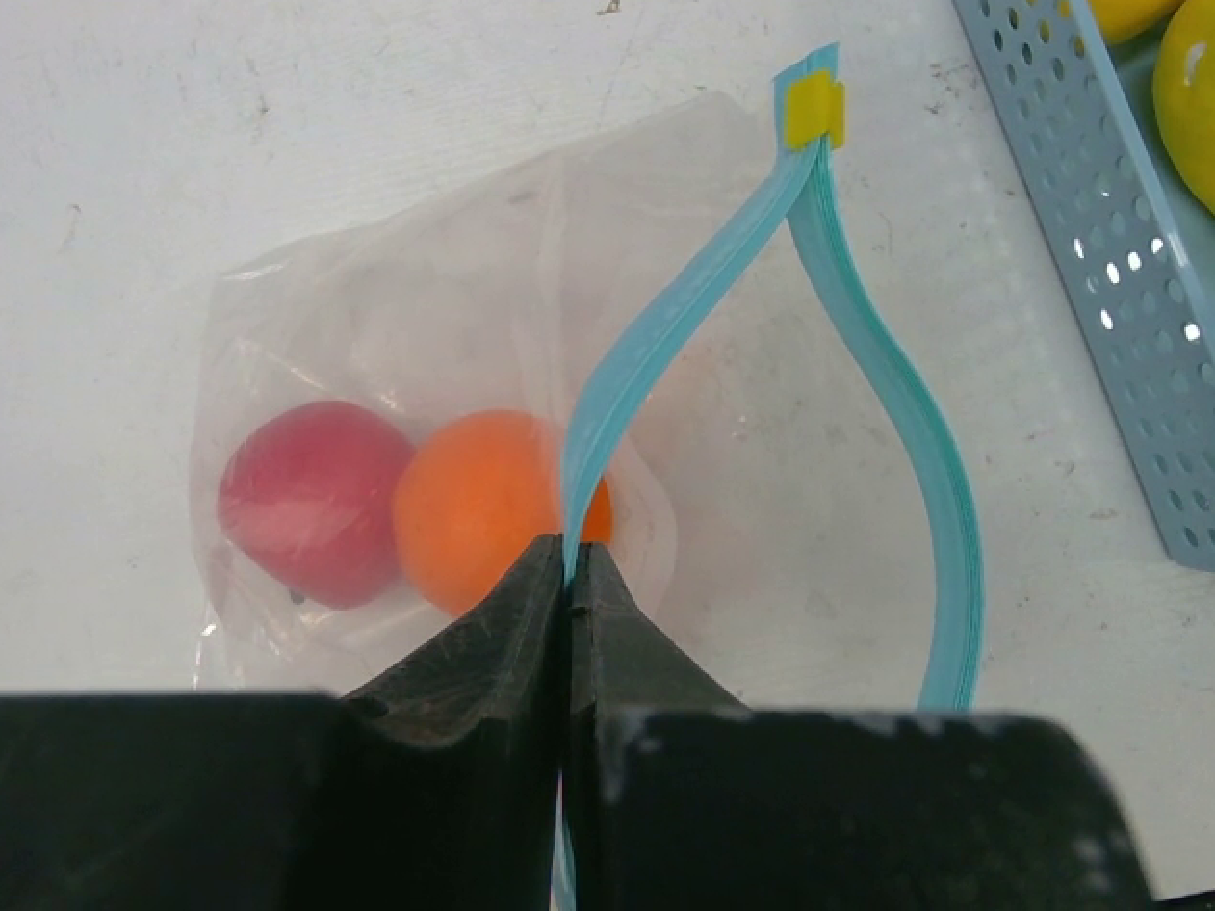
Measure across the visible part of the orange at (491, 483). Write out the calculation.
True size ≈ 6.5 cm
Opposite edges: (400, 567), (548, 432)
Size in pixels = sqrt((548 - 400)^2 + (567 - 432)^2) = 200 px
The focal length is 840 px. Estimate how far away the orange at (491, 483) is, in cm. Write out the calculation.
Distance from the camera = focal length * true size / size in pixels = 840 * 6.5 / 200 = 27.3 cm
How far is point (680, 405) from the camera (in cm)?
35.3
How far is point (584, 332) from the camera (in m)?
0.355
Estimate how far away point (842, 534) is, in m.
0.346
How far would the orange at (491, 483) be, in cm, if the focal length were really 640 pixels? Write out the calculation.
Distance from the camera = focal length * true size / size in pixels = 640 * 6.5 / 200 = 20.8 cm
